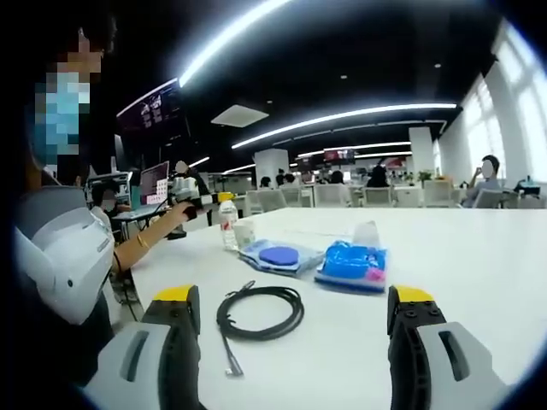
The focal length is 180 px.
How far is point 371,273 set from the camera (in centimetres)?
26.3

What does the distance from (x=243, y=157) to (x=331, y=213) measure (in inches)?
191.79

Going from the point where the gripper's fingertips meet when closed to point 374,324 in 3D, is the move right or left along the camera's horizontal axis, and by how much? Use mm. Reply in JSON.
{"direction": "right", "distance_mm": 102}

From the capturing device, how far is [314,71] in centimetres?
265.2

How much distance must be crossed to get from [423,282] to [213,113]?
187.69 inches

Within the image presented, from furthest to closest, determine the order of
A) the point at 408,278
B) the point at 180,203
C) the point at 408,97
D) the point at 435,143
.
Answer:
the point at 435,143
the point at 408,97
the point at 180,203
the point at 408,278

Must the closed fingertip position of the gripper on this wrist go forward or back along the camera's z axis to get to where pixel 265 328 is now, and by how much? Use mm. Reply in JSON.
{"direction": "forward", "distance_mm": 79}

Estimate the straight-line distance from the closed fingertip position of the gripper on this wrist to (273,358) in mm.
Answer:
121

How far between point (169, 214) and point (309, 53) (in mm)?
3129

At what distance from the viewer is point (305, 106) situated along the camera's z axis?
4.05 meters

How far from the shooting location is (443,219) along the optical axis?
57.6 cm

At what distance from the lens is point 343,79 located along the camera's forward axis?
287.9 cm

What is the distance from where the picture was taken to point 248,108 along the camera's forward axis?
3553 mm

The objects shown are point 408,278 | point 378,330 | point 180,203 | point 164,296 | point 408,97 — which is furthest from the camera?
point 408,97

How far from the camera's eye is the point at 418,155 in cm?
410.1

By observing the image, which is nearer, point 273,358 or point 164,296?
point 164,296

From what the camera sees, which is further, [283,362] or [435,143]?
[435,143]

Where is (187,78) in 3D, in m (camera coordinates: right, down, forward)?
(-1.434, -1.825, 1.742)

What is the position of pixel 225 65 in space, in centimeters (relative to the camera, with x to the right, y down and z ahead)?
(-109.0, -241.2, 220.2)

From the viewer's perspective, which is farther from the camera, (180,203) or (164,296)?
(180,203)

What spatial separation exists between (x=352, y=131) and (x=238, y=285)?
5615mm

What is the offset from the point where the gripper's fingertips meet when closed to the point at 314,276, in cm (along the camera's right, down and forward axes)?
(3.7, 7.6, 20.1)

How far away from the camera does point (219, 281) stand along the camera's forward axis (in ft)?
1.13

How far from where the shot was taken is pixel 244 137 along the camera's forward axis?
508.8cm

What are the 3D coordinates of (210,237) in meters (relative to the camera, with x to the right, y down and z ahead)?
(-0.347, 0.128, 0.735)

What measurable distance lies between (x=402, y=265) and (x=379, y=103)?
4.80m

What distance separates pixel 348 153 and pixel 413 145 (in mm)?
2056
